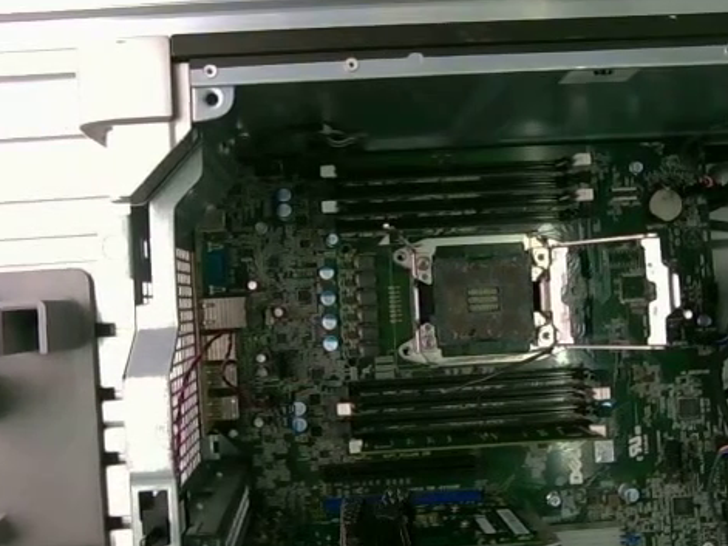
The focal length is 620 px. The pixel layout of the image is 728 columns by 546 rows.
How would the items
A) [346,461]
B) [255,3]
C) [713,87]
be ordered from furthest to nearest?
[255,3] > [346,461] > [713,87]

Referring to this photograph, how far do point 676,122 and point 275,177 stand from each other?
0.735 feet

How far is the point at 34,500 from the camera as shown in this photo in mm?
359

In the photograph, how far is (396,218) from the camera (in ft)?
1.199

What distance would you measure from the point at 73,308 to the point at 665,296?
0.337 m

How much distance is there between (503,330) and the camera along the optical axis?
0.365m

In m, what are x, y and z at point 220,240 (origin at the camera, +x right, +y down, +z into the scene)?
(-0.085, -0.019, 0.357)

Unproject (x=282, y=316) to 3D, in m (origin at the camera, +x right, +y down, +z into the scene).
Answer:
(-0.048, 0.025, 0.356)

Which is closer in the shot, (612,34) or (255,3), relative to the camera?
(612,34)

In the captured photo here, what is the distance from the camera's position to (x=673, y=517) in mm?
369

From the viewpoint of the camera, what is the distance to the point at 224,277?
355 mm

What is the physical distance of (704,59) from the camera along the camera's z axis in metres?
0.226

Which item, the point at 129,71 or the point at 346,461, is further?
the point at 346,461

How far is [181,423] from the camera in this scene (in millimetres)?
240

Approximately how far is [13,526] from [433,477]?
10.10 inches

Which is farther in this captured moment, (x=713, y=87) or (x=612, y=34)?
(x=713, y=87)

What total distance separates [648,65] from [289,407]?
24.9cm

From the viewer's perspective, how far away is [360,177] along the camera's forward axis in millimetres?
363

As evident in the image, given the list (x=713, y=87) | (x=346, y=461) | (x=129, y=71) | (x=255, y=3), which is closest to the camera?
(x=129, y=71)

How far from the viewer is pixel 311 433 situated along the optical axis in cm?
35.7

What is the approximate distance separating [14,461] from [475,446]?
0.913 feet

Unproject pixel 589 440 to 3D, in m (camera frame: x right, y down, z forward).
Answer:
(0.129, 0.096, 0.355)

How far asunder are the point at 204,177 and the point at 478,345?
0.653ft
